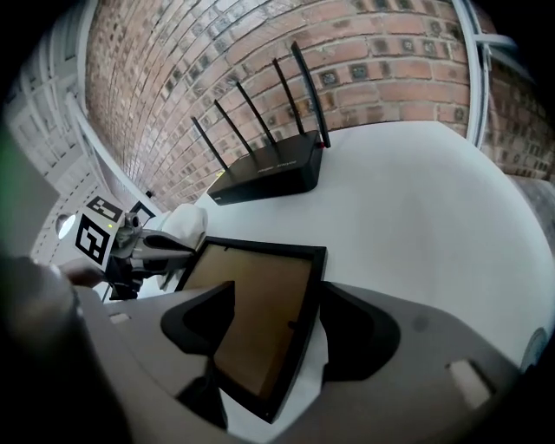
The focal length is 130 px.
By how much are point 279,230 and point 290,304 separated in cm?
9.2

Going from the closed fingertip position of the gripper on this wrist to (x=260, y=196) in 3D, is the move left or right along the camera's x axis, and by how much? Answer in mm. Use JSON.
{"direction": "left", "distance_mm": 23}

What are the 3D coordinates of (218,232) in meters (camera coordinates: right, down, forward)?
(-0.112, 0.025, 0.237)

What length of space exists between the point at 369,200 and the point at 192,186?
1001 mm

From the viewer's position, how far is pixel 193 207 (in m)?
0.32

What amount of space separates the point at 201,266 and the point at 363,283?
0.21 metres

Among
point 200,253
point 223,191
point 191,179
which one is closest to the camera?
point 200,253

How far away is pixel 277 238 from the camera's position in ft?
0.54

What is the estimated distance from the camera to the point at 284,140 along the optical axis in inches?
11.15

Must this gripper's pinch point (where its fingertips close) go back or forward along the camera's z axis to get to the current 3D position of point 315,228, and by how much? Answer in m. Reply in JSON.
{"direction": "forward", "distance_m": 0.043}

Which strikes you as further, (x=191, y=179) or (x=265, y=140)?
(x=191, y=179)

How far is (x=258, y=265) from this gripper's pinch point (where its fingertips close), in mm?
42

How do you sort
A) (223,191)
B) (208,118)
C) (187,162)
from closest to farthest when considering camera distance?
(223,191) → (208,118) → (187,162)

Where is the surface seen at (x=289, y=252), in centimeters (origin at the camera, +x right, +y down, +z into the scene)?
(1.2, 3.3, 12.9)

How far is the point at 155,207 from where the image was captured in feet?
3.73

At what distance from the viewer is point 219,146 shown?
503 millimetres

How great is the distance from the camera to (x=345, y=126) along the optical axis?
312 mm

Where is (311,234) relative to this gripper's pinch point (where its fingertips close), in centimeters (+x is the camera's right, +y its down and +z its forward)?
(4.6, -3.6, 4.0)

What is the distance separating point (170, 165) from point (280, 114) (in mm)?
810

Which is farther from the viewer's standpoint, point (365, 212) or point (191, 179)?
point (191, 179)

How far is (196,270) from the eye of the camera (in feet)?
0.60

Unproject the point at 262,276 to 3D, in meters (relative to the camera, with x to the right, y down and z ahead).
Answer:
(-0.016, 0.061, 0.134)

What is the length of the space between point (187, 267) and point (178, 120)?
0.66 m

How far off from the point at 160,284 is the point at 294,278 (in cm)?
27.2

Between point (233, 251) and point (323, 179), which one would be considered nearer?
point (233, 251)

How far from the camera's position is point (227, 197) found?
26.8 cm

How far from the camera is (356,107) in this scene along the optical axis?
0.26 metres
